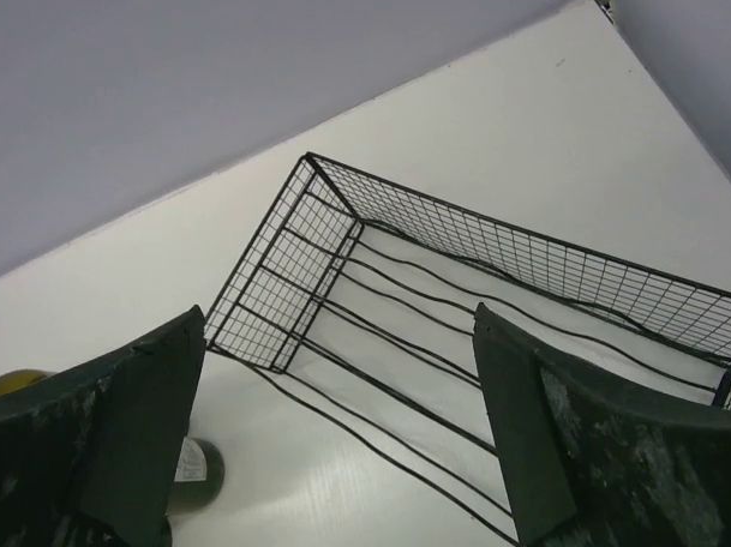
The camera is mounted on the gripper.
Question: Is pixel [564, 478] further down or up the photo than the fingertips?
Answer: down

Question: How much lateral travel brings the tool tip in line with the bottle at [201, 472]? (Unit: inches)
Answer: left: 5.8 inches

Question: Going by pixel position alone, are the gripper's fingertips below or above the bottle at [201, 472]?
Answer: above

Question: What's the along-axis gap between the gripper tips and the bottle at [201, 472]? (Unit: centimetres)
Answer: 5.9 centimetres

